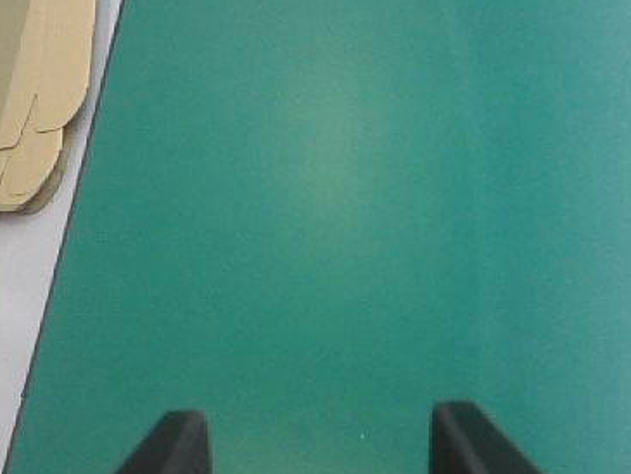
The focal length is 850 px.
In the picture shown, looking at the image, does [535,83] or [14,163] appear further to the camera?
[14,163]

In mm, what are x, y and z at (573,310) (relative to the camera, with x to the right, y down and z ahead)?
(92, 26, 305)

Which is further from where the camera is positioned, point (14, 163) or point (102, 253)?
point (14, 163)

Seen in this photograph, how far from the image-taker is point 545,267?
314 millimetres

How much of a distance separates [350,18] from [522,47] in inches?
3.13

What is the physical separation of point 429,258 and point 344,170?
0.06m

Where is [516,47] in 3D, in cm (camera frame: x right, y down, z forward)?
(8.2, -7.7, 35.0)

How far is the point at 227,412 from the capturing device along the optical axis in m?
0.34

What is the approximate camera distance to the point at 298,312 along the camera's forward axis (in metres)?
0.34

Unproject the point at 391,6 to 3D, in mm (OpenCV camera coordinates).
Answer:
(33, -102, 378)

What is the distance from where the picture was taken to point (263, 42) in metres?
0.40

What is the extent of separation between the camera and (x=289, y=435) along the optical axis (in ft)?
1.06

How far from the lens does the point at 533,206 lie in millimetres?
324

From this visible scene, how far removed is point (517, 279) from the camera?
0.32m

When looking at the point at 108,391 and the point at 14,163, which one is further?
the point at 14,163

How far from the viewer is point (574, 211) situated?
31.8 cm

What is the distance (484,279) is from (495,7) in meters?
0.12

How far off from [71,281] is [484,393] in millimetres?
189

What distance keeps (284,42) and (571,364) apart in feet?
0.63

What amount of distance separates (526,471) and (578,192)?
24.1 centimetres

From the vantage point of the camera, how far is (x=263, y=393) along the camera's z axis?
333 millimetres
